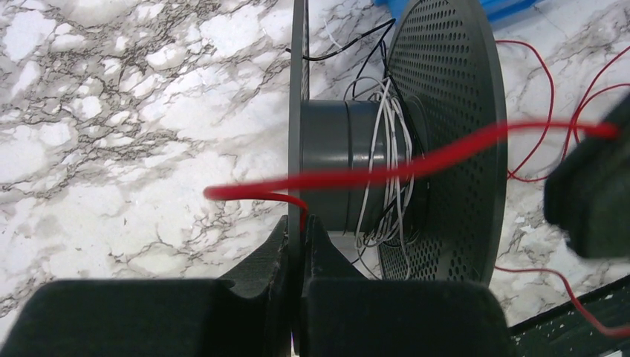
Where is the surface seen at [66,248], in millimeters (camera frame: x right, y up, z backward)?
(-248, -65, -313)

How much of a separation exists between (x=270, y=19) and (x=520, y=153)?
258mm

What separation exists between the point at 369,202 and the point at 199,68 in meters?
0.233

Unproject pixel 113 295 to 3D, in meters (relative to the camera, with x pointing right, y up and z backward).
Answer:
(-0.021, -0.012, -0.033)

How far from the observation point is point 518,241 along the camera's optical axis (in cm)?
28.6

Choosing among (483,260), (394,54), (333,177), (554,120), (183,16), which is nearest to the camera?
(483,260)

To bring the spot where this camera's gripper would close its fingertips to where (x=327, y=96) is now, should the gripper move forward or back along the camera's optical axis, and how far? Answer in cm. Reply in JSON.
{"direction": "forward", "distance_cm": 14.7}

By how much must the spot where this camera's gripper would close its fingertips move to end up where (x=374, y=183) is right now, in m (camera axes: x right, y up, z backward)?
(0.034, 0.018, -0.001)

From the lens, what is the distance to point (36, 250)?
0.315 metres

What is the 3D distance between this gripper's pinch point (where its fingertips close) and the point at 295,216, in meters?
0.045

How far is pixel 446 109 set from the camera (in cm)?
13.3

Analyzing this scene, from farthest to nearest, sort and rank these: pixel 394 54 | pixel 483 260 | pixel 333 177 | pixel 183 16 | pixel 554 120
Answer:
pixel 183 16 → pixel 554 120 → pixel 394 54 → pixel 333 177 → pixel 483 260

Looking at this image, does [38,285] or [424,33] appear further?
[38,285]

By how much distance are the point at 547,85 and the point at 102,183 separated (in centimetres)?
42.5

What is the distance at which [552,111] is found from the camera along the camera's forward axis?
0.283 metres

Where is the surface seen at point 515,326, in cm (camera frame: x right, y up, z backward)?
(17.9, -13.0, -28.8)

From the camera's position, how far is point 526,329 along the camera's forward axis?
0.941ft

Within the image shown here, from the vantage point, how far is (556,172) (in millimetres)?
63

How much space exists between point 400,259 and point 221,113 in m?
0.214

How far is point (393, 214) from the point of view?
6.09 inches

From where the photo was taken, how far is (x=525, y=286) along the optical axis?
0.286 m

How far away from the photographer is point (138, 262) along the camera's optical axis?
30.9 cm

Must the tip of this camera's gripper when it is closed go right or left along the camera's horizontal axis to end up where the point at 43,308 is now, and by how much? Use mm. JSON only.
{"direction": "left", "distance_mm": 20}

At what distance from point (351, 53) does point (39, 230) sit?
34.9 centimetres

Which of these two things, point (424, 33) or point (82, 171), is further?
point (82, 171)

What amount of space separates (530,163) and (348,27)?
0.674 ft

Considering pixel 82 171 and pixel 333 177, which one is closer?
pixel 333 177
